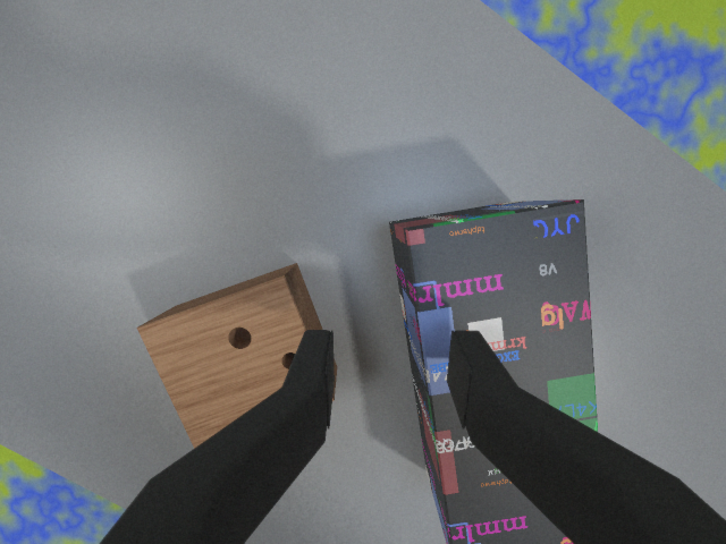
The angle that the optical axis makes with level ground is 80°.
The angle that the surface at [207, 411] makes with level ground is 0°.
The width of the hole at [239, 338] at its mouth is 0.009 m.
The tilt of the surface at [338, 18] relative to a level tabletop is 0°.
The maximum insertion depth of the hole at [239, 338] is 0.011 m.
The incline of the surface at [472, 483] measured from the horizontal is 0°.
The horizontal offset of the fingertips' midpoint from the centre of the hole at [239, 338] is 0.059 m.
